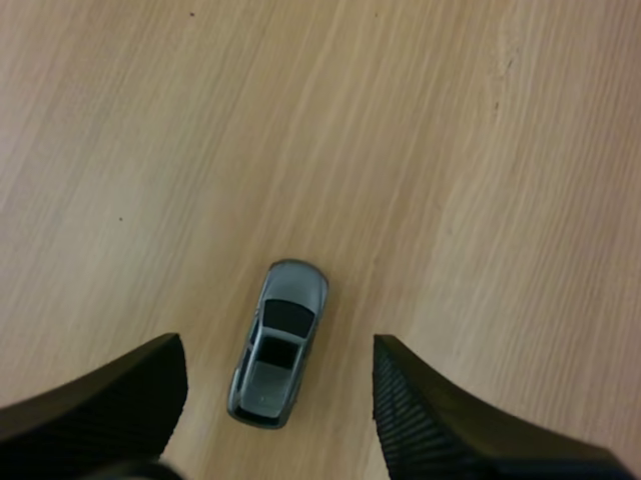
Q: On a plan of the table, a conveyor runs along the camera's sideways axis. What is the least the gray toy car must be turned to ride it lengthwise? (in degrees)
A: 72 degrees
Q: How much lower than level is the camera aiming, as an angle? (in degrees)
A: 83 degrees
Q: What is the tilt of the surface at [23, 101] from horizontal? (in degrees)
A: 0 degrees
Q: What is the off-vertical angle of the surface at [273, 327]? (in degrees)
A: 74 degrees
